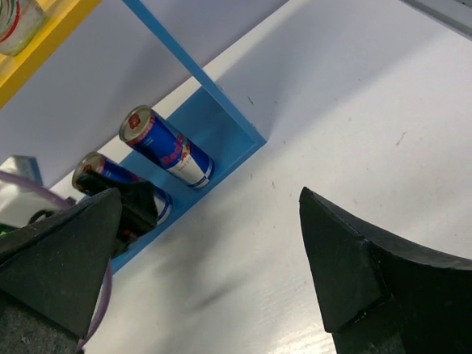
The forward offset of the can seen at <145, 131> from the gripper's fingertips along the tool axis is 17.2 cm.
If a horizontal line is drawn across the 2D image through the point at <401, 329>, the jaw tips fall above it.
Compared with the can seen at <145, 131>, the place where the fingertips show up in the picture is lower.
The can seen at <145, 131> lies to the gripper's left.
